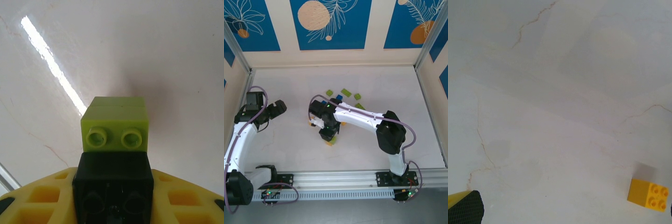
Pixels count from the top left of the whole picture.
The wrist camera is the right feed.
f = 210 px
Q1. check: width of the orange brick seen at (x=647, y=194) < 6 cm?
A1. yes

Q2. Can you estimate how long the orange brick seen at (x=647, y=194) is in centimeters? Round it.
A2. 5

